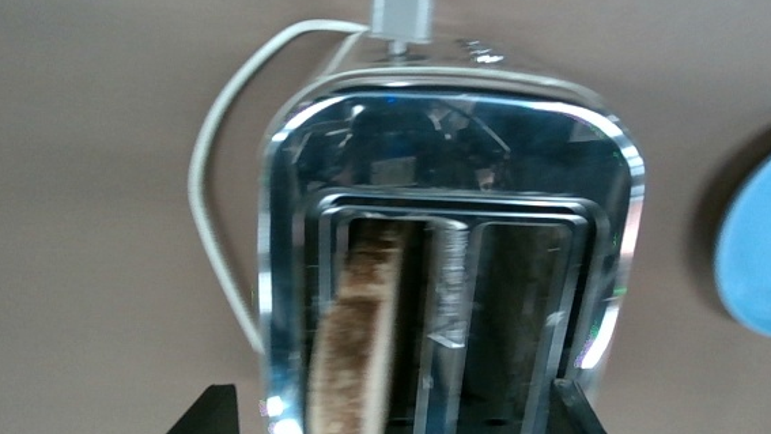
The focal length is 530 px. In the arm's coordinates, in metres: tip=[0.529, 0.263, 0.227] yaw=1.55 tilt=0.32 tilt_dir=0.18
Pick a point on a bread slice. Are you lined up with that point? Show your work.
Bread slice: at (352, 353)
Spot straight below the gripper: (396, 305)
Offset right in the picture ≈ -0.016 m
Offset up in the picture ≈ 0.002 m
Picture right, in the arm's axes = (cos(yaw), sin(yaw)) = (cos(1.55), sin(1.55)) = (0.021, 1.000)
Picture up, in the arm's axes = (-sin(yaw), cos(yaw)) = (-1.000, 0.021)
Move = offset right × picture right + offset up × picture up = -0.016 × (0.021, 1.000) + 0.002 × (-1.000, 0.021) = (-0.002, -0.016) m
Goal = tip + move = (0.529, 0.263) + (-0.002, -0.016) = (0.527, 0.247) m
Distance to move = √((-0.002)² + (-0.016)²) = 0.016 m
Lined up (within 0.02 m)? 0.016 < 0.02, so yes
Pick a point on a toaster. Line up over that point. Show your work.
Toaster: at (446, 140)
Spot straight below the gripper: (396, 305)
Offset right in the picture ≈ 0.021 m
Offset up in the picture ≈ 0.065 m
Picture right, in the arm's axes = (cos(yaw), sin(yaw)) = (cos(1.55), sin(1.55)) = (0.021, 1.000)
Picture up, in the arm's axes = (-sin(yaw), cos(yaw)) = (-1.000, 0.021)
Move = offset right × picture right + offset up × picture up = 0.021 × (0.021, 1.000) + 0.065 × (-1.000, 0.021) = (-0.065, 0.022) m
Goal = tip + move = (0.529, 0.263) + (-0.065, 0.022) = (0.464, 0.285) m
Distance to move = √((-0.065)² + 0.022²) = 0.069 m
Lined up already (within 0.02 m)? 0.069 ≥ 0.02, so no
